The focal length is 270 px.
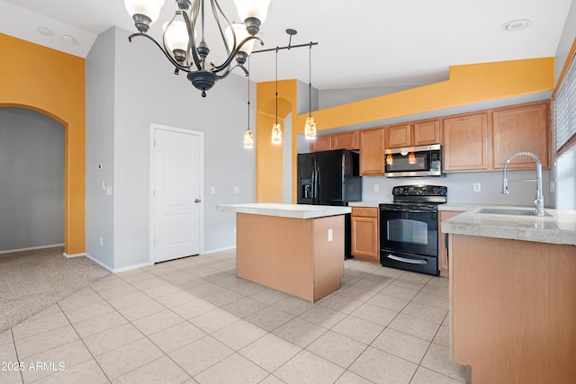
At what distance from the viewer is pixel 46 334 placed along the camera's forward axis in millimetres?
2113

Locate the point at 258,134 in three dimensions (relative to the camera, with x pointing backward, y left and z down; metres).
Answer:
(-5.49, 0.59, -1.15)

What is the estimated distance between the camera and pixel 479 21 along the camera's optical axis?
2672 mm

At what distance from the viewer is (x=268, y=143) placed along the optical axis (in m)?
5.80

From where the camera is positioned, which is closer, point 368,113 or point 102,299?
point 102,299

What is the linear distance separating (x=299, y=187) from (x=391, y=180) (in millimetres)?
1565

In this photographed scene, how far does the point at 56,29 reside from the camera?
12.4 ft

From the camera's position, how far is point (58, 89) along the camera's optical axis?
4.29 metres

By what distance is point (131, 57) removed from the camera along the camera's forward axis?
3811mm

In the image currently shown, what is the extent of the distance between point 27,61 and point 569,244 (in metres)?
6.16

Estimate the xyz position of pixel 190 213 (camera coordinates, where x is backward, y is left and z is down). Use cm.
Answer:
(-449, 160, 35)

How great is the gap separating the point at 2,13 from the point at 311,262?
16.1 ft

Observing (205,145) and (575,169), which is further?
(205,145)

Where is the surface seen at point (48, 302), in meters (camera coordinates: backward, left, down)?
(-2.71, 2.37, 1.10)

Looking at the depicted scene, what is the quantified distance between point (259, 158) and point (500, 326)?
15.2 feet

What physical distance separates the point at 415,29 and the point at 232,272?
362 cm

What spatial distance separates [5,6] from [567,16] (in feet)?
19.8

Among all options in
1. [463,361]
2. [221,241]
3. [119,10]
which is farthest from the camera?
[221,241]

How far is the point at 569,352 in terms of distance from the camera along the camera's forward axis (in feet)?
4.30

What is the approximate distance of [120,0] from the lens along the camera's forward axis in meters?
3.07

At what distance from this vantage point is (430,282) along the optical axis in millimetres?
3281

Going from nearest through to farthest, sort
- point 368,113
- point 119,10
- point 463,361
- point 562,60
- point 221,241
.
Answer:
point 463,361 < point 562,60 < point 119,10 < point 368,113 < point 221,241

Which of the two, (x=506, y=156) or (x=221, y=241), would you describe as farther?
(x=221, y=241)
